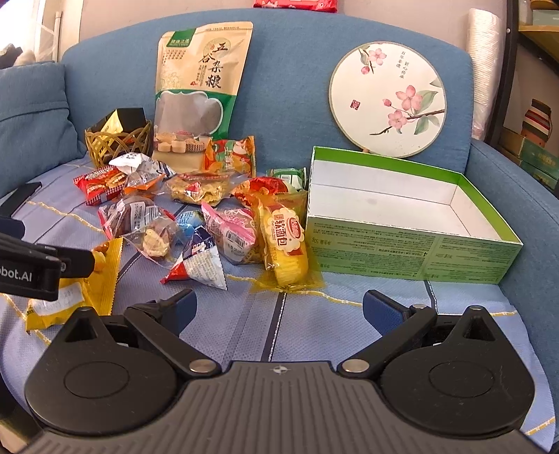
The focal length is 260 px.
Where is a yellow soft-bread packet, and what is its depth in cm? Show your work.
Pixel: (292, 270)
Endpoints: (287, 207), (289, 291)
Size in the image = √((289 − 287)² + (291 − 207)²) = 84 px
Physical size ≈ 8.1 cm
Depth = focal length × physical size / size in the image = 260 × 8.1 / 84 = 25.1 cm
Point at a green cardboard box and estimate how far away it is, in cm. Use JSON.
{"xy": [383, 216], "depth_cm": 37.6}
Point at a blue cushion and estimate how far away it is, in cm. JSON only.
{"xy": [296, 51], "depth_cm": 38.7}
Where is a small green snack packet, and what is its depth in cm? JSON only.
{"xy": [296, 177], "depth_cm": 39.1}
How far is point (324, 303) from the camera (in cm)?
24.0
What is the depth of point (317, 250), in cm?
26.3
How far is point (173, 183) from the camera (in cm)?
34.9
